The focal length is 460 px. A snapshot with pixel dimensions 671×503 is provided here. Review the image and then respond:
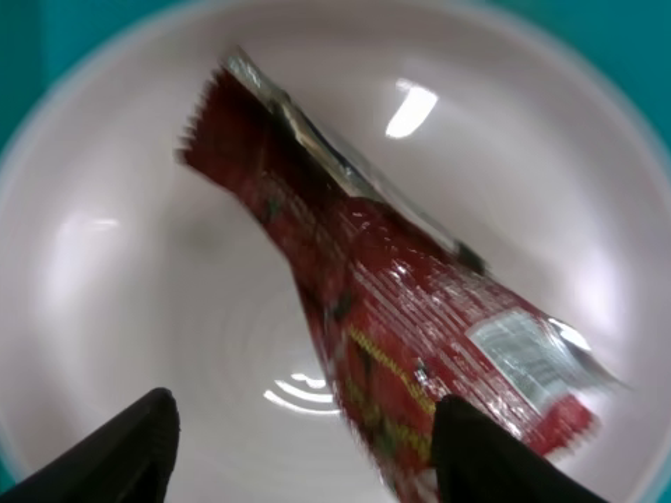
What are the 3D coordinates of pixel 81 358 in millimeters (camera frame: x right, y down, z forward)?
(-75, 31, 128)

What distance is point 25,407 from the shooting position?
0.406 ft

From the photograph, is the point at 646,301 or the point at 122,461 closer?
the point at 122,461

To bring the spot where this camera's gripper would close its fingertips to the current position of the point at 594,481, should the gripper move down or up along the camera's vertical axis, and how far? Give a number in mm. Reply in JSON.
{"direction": "down", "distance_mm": 31}

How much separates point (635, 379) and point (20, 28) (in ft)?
0.604

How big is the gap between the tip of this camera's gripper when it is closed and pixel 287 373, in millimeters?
42

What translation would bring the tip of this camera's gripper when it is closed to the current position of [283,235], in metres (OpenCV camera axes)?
(-0.007, -0.038, 0.021)

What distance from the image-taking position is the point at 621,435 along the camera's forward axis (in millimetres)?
128

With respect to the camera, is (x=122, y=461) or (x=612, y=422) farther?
(x=612, y=422)

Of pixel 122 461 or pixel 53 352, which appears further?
pixel 53 352

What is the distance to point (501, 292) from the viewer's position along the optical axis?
0.124m

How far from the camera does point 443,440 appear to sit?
0.090 meters

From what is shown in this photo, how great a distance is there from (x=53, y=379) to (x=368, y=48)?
0.408ft

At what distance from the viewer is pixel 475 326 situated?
121 mm

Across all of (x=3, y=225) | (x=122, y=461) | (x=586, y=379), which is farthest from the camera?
(x=586, y=379)

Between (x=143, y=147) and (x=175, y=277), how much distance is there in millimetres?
37

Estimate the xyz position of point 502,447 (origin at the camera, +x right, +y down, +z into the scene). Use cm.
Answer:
(2.5, 3.0, 7.0)

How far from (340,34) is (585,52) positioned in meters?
0.062

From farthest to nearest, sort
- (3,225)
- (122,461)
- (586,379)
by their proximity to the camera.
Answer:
(586,379), (3,225), (122,461)

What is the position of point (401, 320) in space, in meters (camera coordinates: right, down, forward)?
(0.017, 0.017, 0.116)

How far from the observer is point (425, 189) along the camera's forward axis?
0.118 metres

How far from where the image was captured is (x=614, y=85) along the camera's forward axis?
11.8 cm

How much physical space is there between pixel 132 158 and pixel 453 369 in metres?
0.097

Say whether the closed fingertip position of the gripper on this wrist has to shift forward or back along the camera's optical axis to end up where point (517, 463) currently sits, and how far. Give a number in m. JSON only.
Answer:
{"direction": "back", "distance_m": 0.029}

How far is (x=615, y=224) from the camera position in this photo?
110 millimetres

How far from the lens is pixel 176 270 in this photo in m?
0.125

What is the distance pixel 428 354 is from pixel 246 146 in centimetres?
6.9
